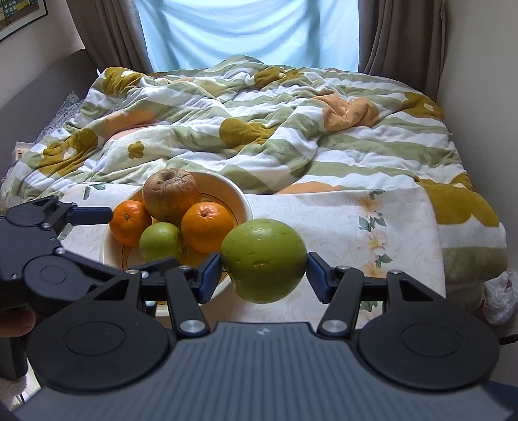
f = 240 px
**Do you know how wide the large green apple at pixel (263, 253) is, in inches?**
Approximately 1.7 inches.

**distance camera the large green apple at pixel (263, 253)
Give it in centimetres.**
I'd say 11.5 centimetres.

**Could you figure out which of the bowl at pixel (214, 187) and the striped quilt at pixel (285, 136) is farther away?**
The striped quilt is deeper.

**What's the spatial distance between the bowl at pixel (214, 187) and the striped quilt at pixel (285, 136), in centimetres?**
About 34.0 centimetres.

